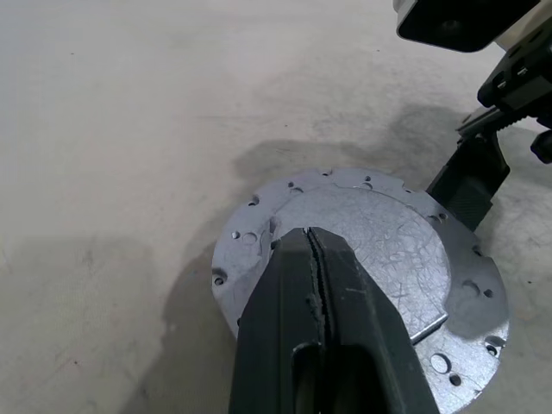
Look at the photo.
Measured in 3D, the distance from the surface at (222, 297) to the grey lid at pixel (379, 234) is 2.3 inches.
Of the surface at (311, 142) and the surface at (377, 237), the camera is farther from the surface at (311, 142).
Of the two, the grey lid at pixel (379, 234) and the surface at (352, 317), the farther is the grey lid at pixel (379, 234).
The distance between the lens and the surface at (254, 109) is 9.1 inches.
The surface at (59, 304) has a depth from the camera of 5.3 inches.
